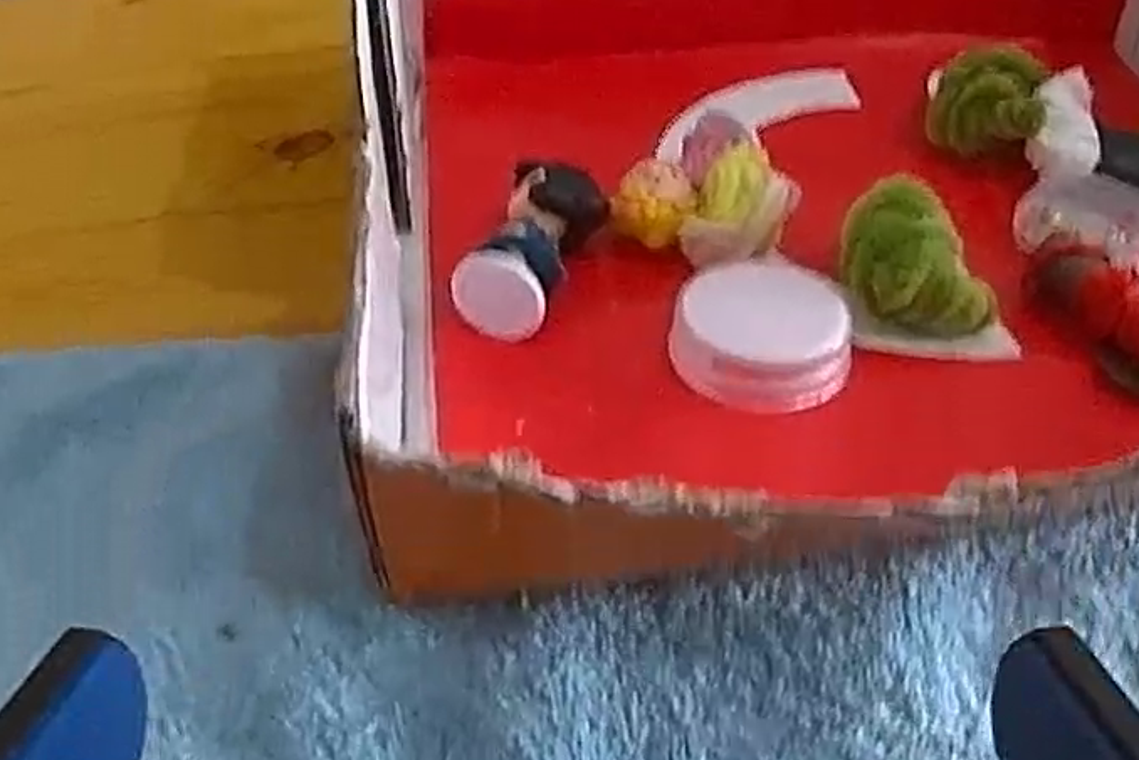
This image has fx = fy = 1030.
After a horizontal flip of this frame, like a selfie preview, where would the white round lid appear: left or right?
Answer:
left
Two claims: the white round lid is to the left of the red doll, or the white round lid is to the right of the red doll, from the camera's view. Which direction appears in the false claim: right or left?
Answer:
right
Towing the curved white strip and the white round lid away from the lens together, is the curved white strip the trailing one?
Answer:
no
Which would survive longer if the image were gradually cropped from the right: the red doll or the curved white strip?
Answer:
the curved white strip
If someone denied that the white round lid is nearer the camera than the curved white strip, would they be right or wrong?
Answer:
wrong
